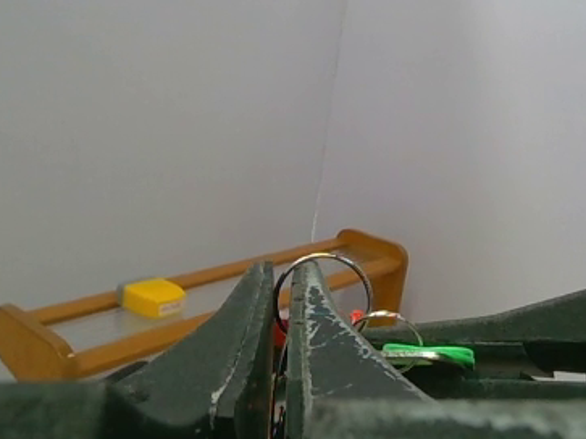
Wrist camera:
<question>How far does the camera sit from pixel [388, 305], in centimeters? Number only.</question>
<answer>83.5</answer>
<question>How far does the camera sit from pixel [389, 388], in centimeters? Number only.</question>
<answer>3.4</answer>
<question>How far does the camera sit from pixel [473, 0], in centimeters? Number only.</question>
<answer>79.0</answer>
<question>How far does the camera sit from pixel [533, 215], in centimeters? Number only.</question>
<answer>76.9</answer>
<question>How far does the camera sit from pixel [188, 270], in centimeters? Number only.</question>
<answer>80.5</answer>
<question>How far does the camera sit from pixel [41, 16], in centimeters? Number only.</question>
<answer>57.2</answer>
